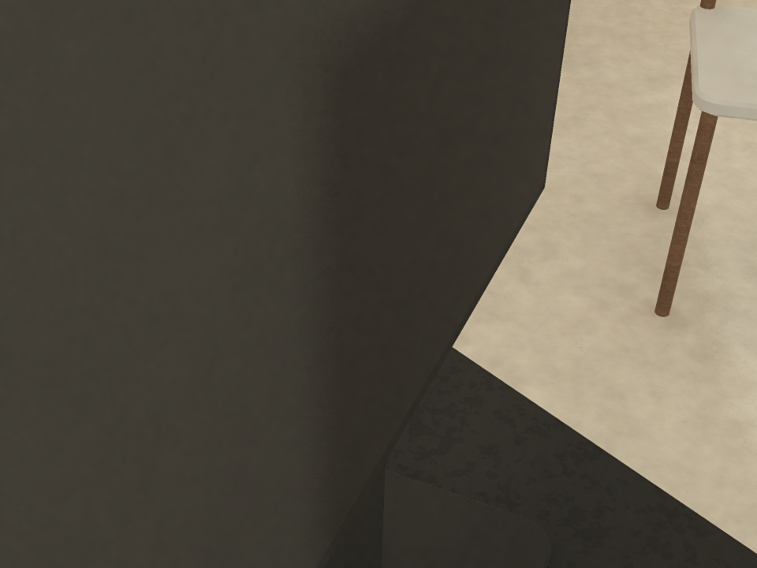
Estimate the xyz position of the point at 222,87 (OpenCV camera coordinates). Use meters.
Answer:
(-0.041, -0.052, 0.278)

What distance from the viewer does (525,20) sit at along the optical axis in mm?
568

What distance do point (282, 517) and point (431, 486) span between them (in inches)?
11.67

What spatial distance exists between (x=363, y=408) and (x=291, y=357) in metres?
0.108

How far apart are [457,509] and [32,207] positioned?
1.664ft

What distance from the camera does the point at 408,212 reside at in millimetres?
462

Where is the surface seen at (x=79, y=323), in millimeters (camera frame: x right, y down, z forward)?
(-70, 9, 244)

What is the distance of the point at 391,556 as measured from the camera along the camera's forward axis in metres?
0.650

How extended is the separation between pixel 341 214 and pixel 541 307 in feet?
5.428

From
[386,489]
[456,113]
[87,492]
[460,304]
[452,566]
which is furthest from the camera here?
[386,489]

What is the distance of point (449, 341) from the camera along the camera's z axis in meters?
0.602

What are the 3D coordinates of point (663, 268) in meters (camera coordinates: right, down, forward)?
(0.576, -0.031, 2.114)

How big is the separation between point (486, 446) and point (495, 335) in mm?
1204

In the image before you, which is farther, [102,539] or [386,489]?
[386,489]

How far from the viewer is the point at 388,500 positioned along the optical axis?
68.6cm

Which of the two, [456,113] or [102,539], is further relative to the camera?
[456,113]

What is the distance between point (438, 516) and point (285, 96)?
16.60 inches

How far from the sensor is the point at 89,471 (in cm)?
26.6

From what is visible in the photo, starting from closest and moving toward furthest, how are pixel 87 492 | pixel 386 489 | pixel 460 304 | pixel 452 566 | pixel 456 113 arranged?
pixel 87 492 → pixel 456 113 → pixel 460 304 → pixel 452 566 → pixel 386 489

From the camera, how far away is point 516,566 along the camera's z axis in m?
0.647

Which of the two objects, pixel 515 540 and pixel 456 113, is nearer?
pixel 456 113

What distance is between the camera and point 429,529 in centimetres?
66.8

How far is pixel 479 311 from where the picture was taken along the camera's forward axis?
1992mm
